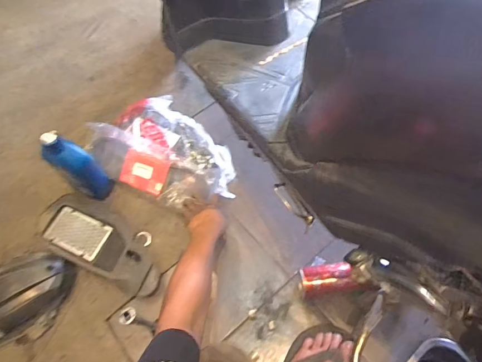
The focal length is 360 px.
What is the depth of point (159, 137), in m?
0.937
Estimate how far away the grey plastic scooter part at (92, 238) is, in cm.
86.6
